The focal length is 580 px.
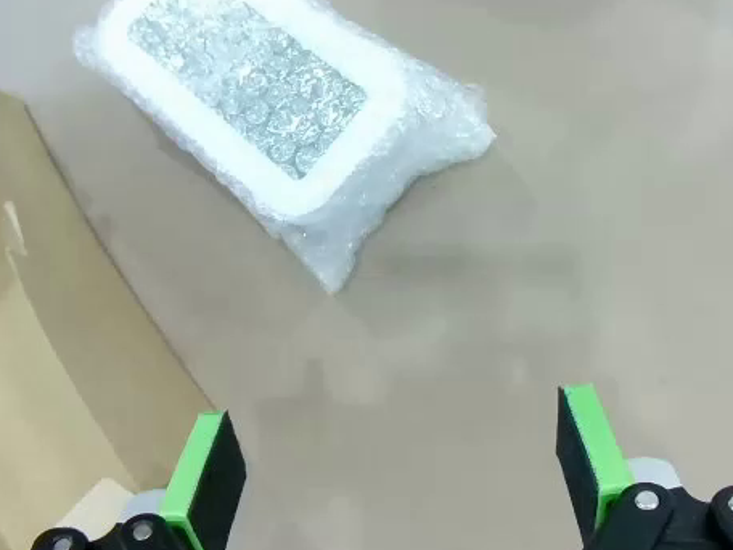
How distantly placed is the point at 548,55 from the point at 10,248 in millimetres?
244

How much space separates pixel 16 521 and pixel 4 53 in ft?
0.96

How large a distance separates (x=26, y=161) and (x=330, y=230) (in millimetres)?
176

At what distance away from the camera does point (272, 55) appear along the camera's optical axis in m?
0.21

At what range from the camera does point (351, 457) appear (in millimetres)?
252

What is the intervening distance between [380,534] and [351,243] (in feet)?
0.43

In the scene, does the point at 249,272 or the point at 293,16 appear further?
the point at 249,272

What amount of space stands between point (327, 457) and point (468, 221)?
0.399 feet

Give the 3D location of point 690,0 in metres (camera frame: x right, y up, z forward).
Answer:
(0.156, 0.132, 0.230)

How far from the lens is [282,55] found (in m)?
0.21

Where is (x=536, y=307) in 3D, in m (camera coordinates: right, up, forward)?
(0.071, -0.014, 0.240)

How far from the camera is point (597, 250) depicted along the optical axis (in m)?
0.23

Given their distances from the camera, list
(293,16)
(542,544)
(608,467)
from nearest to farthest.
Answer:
1. (608,467)
2. (293,16)
3. (542,544)

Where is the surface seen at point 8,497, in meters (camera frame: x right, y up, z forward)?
(-0.213, -0.134, 0.285)

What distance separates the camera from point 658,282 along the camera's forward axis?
0.23m

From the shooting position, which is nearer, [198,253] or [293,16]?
[293,16]

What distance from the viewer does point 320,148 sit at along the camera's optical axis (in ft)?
0.67

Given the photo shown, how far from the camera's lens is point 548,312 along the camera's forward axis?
238 millimetres

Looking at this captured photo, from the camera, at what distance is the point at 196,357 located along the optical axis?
0.27 metres

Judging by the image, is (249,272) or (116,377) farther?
(249,272)

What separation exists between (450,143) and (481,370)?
0.10m

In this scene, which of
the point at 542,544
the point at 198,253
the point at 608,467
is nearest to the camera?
the point at 608,467

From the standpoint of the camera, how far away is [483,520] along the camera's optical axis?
0.782 ft
